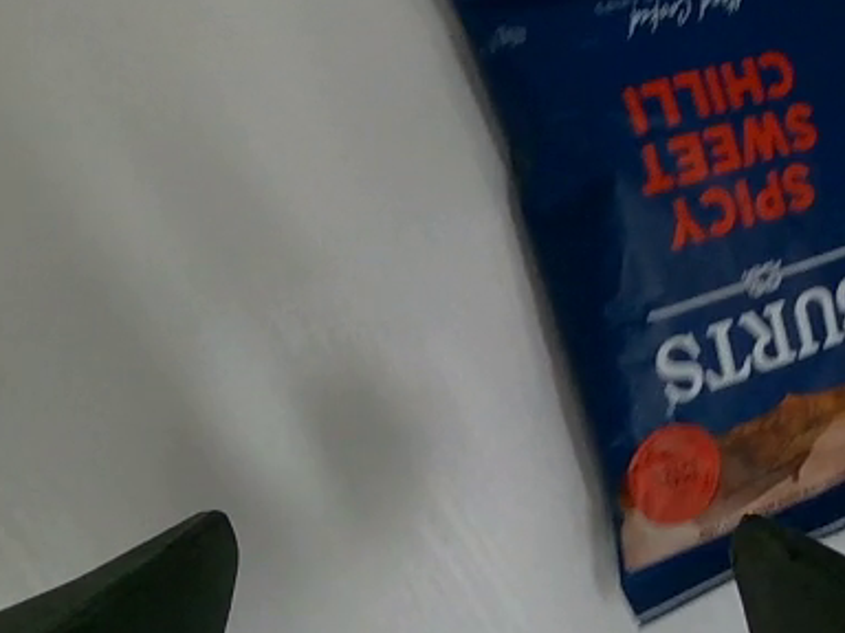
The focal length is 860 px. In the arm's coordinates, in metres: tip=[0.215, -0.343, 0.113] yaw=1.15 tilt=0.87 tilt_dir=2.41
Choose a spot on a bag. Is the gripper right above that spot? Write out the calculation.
Bag: at (676, 60)
Spot straight below the gripper: (370, 477)
Gap right in the image ≈ 0.081 m
Gap up in the image ≈ 0.120 m
Image right, in the arm's axes = (cos(yaw), sin(yaw)) = (cos(1.15), sin(1.15)) = (0.408, 0.913)
Image up, in the arm's axes = (-sin(yaw), cos(yaw)) = (-0.913, 0.408)
Move = gap right · image right + gap up · image up = 0.081 · (0.408, 0.913) + 0.120 · (-0.913, 0.408) = (-0.077, 0.123) m
New position = tip + move = (0.215, -0.343) + (-0.077, 0.123) = (0.138, -0.220) m
Length of the move = √((-0.077)² + 0.123²) = 0.145 m
Lined up (within 0.02 m)? 0.145 ≥ 0.02, so no
